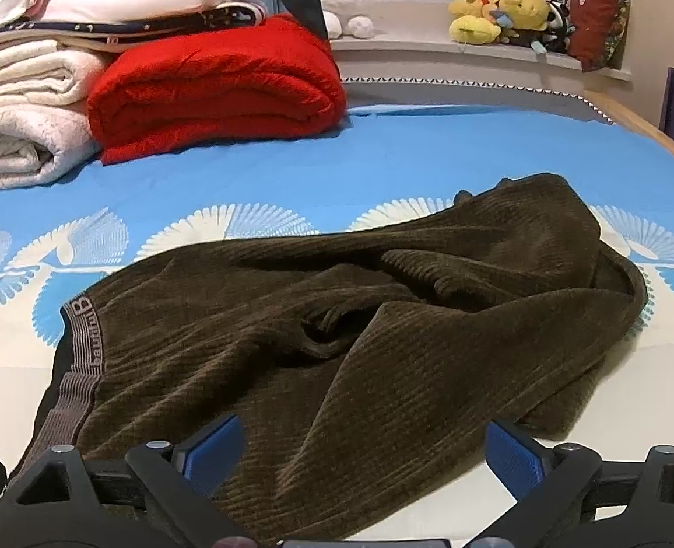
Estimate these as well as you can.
In the depth comparison of the spot at (385, 44) and the spot at (614, 285), the closer one is the spot at (614, 285).
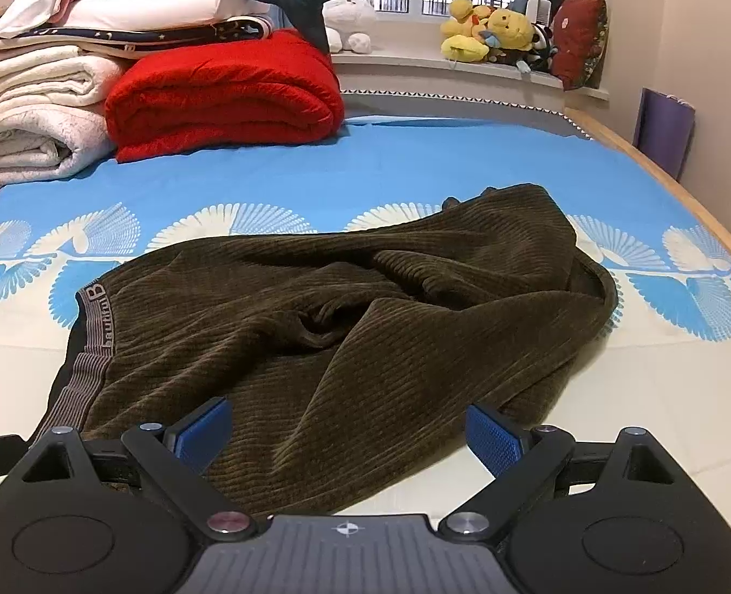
In the depth comparison of the spot at (425, 574) and the spot at (339, 18), the closer one is the spot at (425, 574).
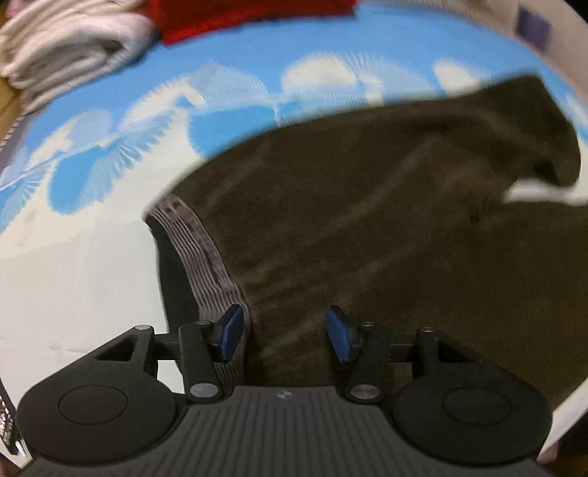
In the depth comparison of the spot at (124, 304) and the spot at (171, 85), the closer one is the spot at (124, 304).
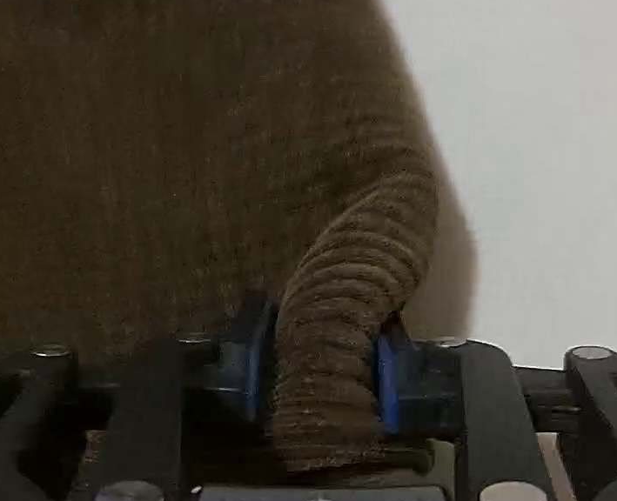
In the depth comparison of the spot at (557, 25) and the spot at (597, 412), the closer one is the spot at (597, 412).
